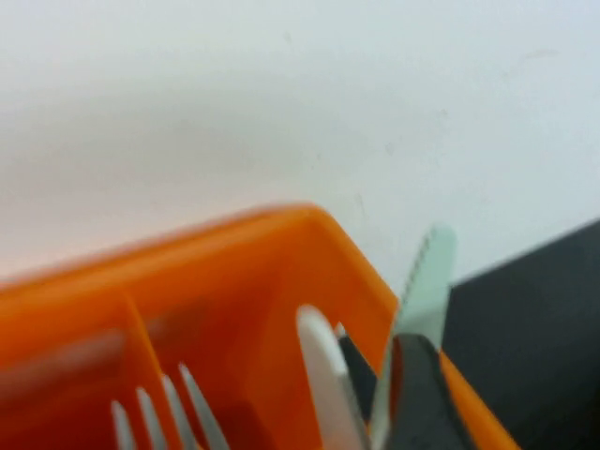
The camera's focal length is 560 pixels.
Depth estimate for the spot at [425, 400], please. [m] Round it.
0.08m
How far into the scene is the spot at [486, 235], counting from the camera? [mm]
445mm
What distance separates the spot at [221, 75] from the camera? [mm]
235mm
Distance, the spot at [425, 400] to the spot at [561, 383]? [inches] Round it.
14in
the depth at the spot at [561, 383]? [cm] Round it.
40cm
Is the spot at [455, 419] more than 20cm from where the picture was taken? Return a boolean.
false
